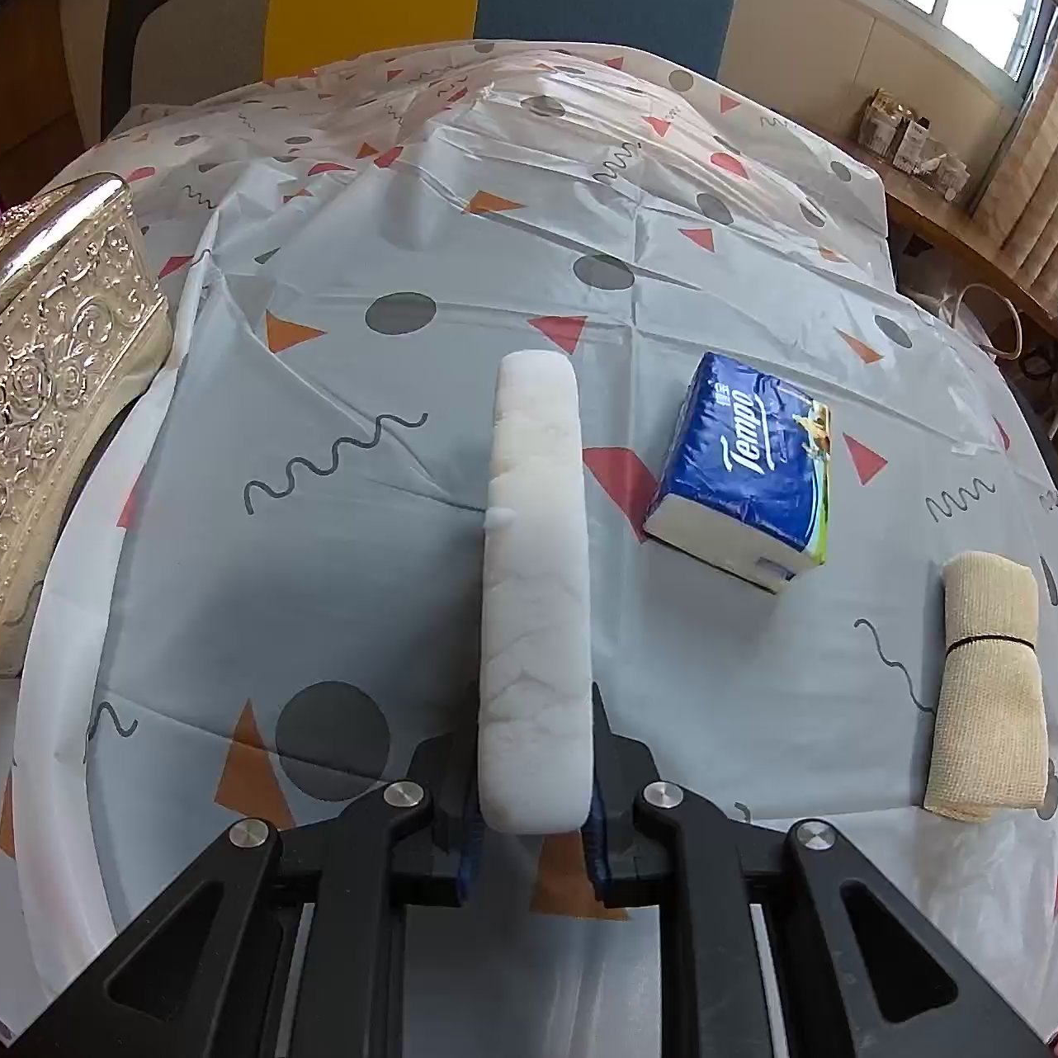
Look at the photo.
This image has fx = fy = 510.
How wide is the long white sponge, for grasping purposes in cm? ~1.9 cm
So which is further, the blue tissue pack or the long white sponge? the blue tissue pack
